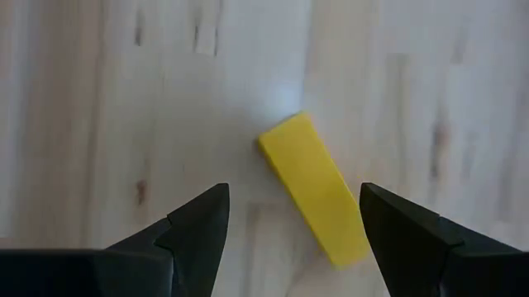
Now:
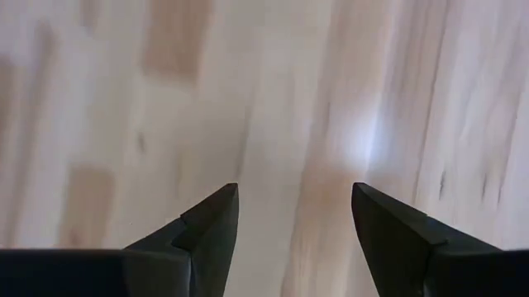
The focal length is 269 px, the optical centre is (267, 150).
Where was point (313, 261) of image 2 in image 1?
out of view
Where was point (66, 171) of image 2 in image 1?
out of view
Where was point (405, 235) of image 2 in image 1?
on the gripper
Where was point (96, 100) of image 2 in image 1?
out of view
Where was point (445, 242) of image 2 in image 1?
on the gripper
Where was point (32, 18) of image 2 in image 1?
out of view
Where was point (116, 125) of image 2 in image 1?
out of view
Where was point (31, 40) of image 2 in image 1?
out of view
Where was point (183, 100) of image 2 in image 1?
out of view
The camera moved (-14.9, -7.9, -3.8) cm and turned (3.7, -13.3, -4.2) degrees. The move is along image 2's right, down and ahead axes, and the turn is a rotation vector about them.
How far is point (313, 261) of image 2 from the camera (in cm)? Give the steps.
Match in image 1: out of view, so can't triangulate
Depth by eye ~ 18.6 cm
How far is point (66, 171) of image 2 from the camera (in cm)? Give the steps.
Match in image 1: out of view, so can't triangulate
Depth by eye ~ 20.7 cm
